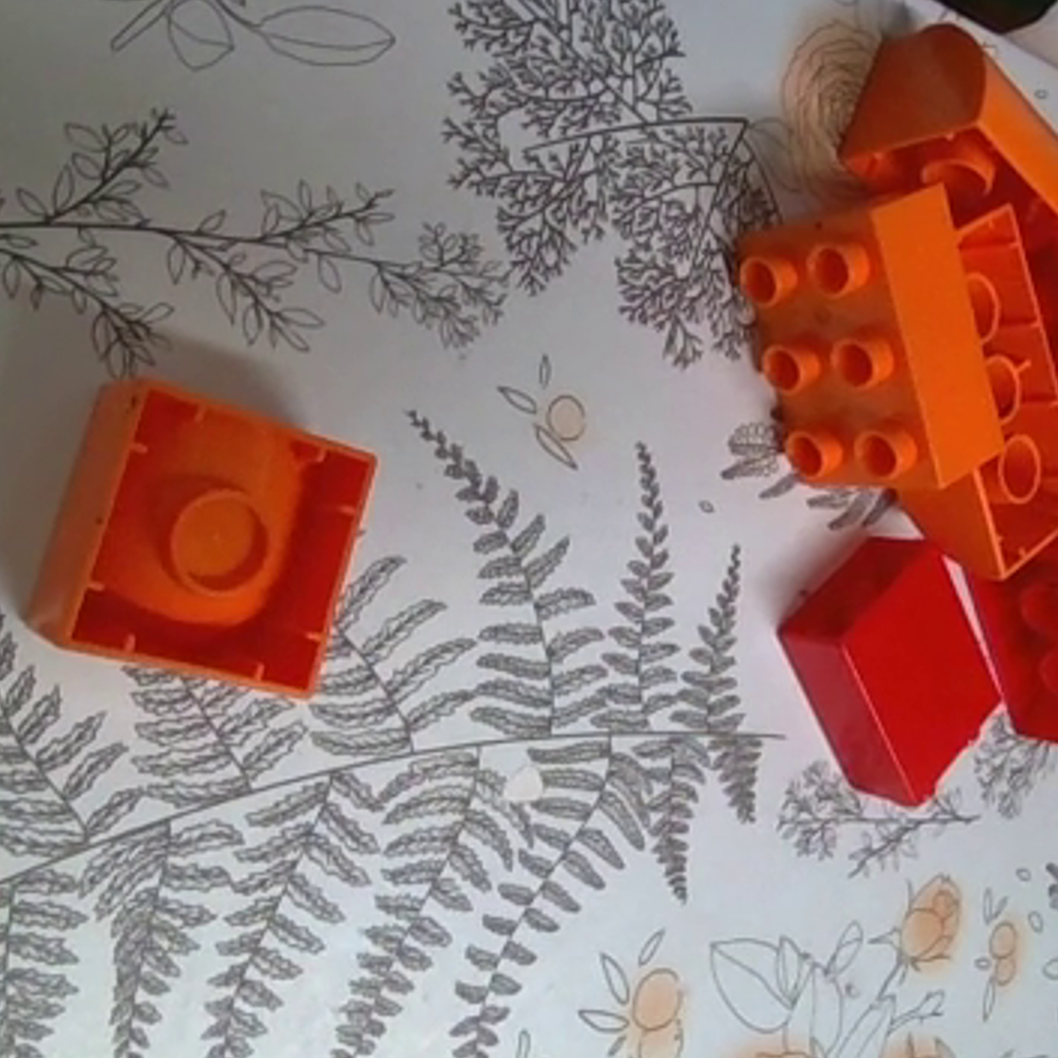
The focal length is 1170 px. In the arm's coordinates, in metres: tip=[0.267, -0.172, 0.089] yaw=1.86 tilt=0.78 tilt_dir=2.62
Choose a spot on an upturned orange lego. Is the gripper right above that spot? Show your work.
Upturned orange lego: pixel (199, 540)
Spot straight below the gripper: (219, 718)
Offset right in the image: about -0.007 m
Offset up in the image: about 0.024 m
Image right, in the arm's axes = (cos(yaw), sin(yaw)) = (cos(1.86), sin(1.86)) = (-0.285, 0.958)
Image up, in the arm's axes = (-sin(yaw), cos(yaw)) = (-0.958, -0.285)
Move = offset right * image right + offset up * image up = -0.007 * (-0.285, 0.958) + 0.024 * (-0.958, -0.285) = (-0.021, -0.014) m
New position = tip + move = (0.267, -0.172) + (-0.021, -0.014) = (0.246, -0.186) m
Length of the move = sqrt((-0.021)^2 + (-0.014)^2) = 0.025 m
Lined up (within 0.02 m)? 0.025 >= 0.02, so no
